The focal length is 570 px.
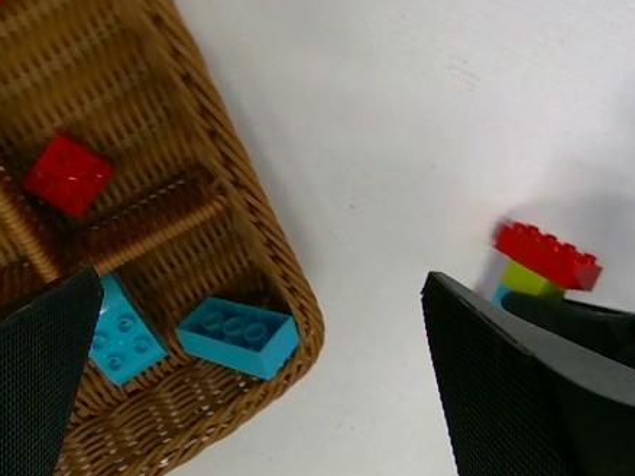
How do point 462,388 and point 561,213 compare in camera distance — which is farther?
point 561,213

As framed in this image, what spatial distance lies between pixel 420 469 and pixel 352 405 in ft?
0.37

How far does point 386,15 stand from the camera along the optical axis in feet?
1.10

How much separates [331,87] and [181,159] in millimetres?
101

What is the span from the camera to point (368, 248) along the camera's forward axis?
39.3 cm

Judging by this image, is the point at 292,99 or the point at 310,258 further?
the point at 310,258

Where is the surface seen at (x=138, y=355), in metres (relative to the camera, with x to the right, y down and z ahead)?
(-0.096, 0.063, 0.300)

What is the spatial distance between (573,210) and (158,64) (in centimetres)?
34.7

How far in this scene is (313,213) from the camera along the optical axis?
365mm

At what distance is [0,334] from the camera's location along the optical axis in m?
0.10

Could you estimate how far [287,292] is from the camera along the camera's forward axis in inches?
12.06

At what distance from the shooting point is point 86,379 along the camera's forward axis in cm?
33.5

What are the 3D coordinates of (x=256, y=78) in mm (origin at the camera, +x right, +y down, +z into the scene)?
(-35, -91, 317)

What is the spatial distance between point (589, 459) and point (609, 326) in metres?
0.30

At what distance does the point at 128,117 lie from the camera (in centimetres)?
28.8

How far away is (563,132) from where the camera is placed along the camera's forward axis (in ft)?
1.39

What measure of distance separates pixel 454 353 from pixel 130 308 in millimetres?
209

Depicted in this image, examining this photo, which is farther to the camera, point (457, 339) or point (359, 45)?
point (359, 45)

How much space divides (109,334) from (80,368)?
16.4cm

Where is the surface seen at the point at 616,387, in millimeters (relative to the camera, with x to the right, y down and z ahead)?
(40, 20, 79)

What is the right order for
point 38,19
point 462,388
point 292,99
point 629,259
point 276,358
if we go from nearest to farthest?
point 462,388
point 38,19
point 276,358
point 292,99
point 629,259

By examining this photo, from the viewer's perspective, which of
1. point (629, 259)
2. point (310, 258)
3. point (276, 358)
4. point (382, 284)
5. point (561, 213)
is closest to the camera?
point (276, 358)

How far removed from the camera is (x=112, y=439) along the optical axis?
0.33m
